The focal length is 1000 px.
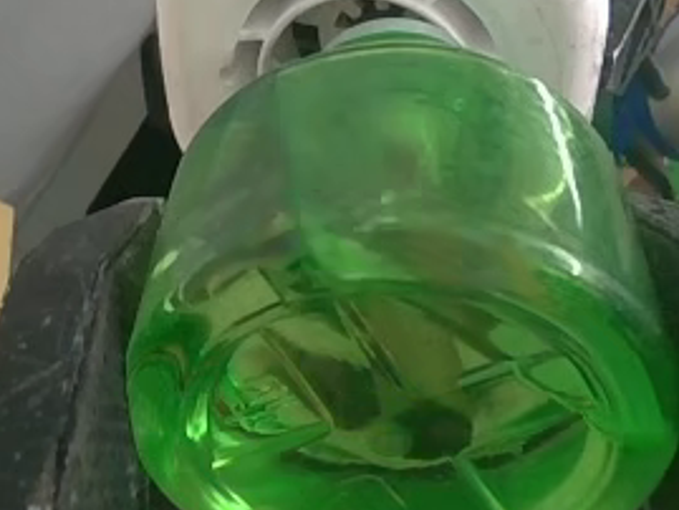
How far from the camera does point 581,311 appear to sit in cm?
7.3

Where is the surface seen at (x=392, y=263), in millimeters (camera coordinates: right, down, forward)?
(4, 0, 73)

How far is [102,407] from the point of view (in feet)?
0.238

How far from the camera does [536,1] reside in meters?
0.105

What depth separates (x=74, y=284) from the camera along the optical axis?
0.254ft

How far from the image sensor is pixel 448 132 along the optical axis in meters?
0.082

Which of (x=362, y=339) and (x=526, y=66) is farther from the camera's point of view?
(x=526, y=66)

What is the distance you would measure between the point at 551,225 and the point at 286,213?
0.065ft

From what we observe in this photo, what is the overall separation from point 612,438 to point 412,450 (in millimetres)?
16

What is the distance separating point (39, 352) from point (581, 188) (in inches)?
1.73

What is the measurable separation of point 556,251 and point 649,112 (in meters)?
0.324

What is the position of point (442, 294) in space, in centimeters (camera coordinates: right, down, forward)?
(0.7, 0.3, 7.4)

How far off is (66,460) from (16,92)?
843 millimetres

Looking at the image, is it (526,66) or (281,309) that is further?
(526,66)

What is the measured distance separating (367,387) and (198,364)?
14mm

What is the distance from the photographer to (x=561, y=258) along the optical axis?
0.237 feet

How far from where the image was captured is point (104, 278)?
0.260 ft

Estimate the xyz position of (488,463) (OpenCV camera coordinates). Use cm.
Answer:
(1.2, 1.7, 8.7)

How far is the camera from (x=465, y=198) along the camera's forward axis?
76 millimetres

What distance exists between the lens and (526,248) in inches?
2.84
